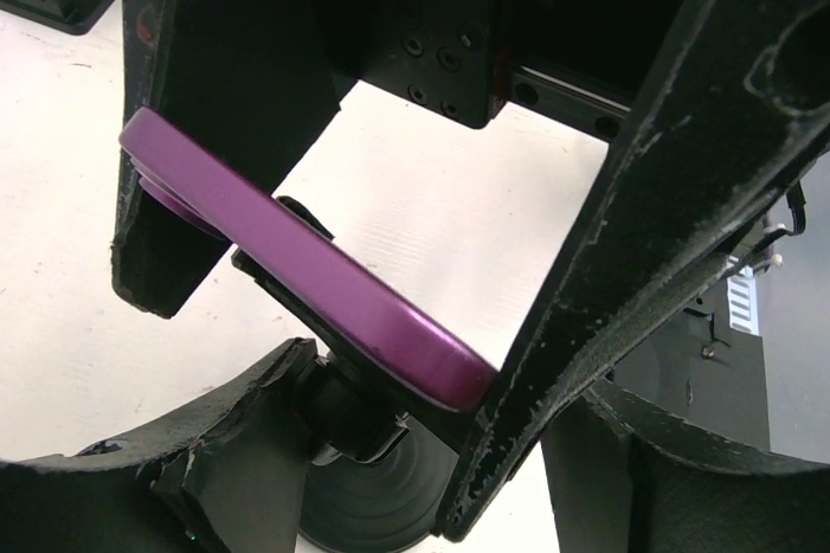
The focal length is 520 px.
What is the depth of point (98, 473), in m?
0.051
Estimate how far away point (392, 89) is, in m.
0.130
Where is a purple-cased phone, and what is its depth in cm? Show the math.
Location: (188, 180)
Edges: (123, 130), (479, 397)
Apparent size = √((479 - 123)² + (397 - 130)²) = 445 px
Actual size ≈ 6.6 cm
Depth = focal length × actual size / apparent size = 520 × 6.6 / 445 = 7.7 cm
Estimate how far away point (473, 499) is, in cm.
7.9
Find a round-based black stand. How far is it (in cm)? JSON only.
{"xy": [370, 503], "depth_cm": 29.2}
